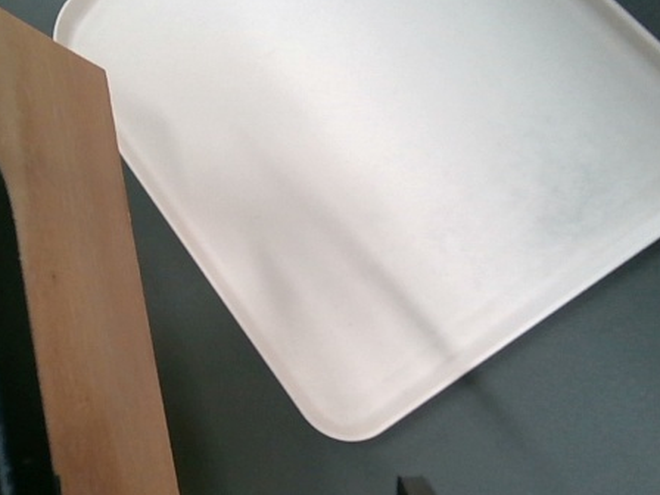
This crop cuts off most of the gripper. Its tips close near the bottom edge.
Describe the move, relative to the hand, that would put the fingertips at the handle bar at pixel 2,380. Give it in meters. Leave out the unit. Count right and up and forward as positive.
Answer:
(-0.042, 0.040, -0.036)
